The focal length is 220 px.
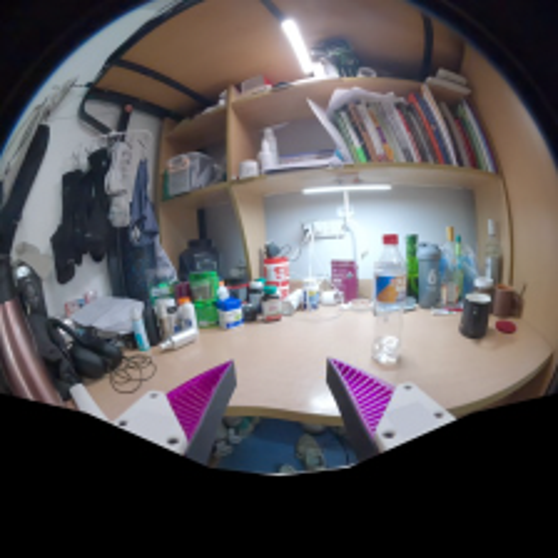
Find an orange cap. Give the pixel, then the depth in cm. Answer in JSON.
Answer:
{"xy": [389, 240], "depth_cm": 36.8}

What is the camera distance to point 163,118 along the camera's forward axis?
0.736m

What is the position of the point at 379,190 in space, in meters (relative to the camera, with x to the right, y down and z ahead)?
(0.465, -0.408, 0.883)

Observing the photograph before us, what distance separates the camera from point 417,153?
20.19 inches

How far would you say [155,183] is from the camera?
0.795 meters

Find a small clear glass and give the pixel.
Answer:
[384, 347]

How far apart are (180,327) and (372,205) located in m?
0.932

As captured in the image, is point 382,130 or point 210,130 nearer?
point 382,130

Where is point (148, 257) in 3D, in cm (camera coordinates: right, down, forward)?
(-49.3, -7.5, 70.3)

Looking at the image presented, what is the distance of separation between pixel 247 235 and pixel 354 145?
0.506m

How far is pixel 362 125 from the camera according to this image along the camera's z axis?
543 mm

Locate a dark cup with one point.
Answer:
(474, 315)

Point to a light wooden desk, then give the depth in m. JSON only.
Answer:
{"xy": [300, 349], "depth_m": 0.485}

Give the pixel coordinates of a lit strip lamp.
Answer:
(349, 190)

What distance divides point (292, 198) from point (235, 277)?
0.516 metres

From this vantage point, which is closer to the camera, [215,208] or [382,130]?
[382,130]

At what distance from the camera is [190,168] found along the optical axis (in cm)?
71.1

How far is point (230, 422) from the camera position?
977 mm

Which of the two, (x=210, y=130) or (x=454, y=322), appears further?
(x=210, y=130)

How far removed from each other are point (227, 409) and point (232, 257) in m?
0.916

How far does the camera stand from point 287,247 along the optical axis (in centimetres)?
107.3

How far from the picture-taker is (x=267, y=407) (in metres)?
0.295
